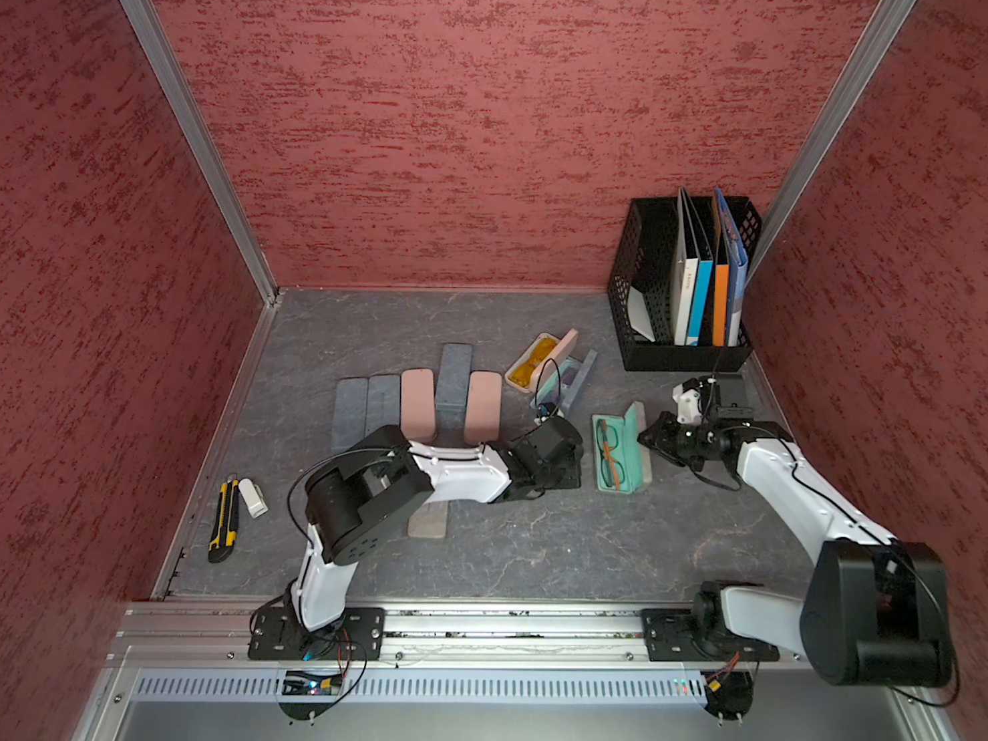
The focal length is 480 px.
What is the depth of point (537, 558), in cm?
83.2
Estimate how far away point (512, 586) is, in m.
0.81
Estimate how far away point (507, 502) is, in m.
0.68
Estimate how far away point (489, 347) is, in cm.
112.1
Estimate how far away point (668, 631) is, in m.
0.75
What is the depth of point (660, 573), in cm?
82.0
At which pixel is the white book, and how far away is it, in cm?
(684, 278), 90.1 cm
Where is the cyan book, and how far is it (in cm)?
(700, 315), 96.8 cm
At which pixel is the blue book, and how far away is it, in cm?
(737, 272), 86.7 cm
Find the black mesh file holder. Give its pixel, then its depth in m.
(640, 291), 1.218 m
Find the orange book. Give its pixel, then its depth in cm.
(720, 276), 88.7 cm
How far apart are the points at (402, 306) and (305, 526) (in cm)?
55.2
